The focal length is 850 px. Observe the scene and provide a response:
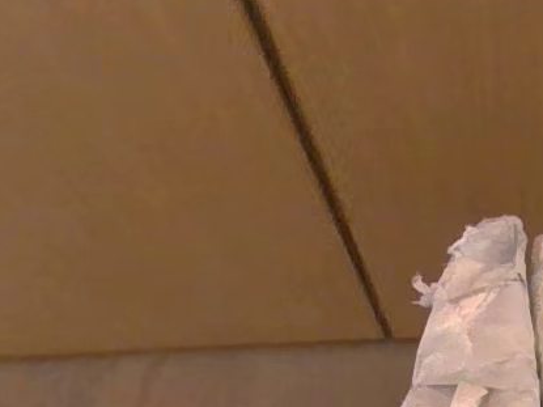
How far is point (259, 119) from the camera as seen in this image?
1.546 ft

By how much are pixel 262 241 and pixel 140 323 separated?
19.5 centimetres

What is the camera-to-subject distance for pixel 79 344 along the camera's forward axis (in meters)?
0.786

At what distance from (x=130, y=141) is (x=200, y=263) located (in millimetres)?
153

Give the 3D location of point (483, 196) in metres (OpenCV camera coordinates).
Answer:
(0.132, -0.004, 0.520)

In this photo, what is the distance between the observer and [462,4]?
383 mm

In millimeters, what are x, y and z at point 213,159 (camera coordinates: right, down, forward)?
(-31, -24, 509)

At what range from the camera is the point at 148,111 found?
47.5 centimetres

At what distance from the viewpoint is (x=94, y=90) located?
1.522 feet

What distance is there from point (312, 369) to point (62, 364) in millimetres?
236

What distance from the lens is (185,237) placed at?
1.954 feet

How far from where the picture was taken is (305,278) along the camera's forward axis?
63.6 centimetres

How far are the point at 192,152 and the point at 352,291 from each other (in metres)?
0.205

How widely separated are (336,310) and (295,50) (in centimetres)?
31.0

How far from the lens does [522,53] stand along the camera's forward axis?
40.5 centimetres

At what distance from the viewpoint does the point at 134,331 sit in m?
0.752

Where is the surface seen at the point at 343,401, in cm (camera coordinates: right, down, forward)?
(6.2, 17.2, 73.3)
